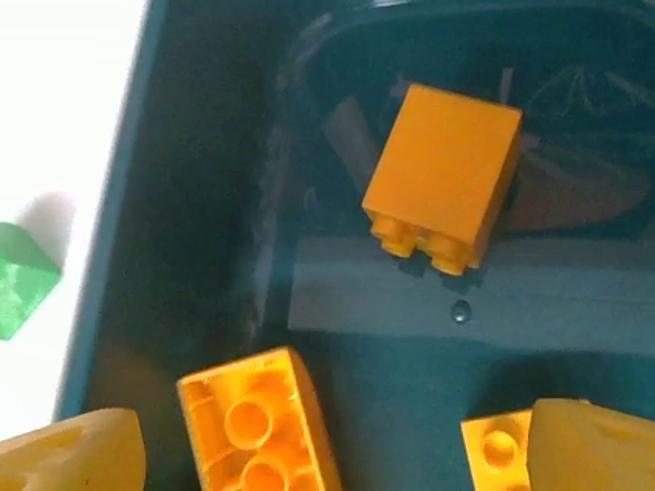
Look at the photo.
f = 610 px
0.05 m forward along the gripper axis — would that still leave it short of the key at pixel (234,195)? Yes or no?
This image doesn't seem to have a key in it.
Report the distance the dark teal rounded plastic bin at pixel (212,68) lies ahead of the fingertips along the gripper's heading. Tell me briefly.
I'd say 0.117 m.
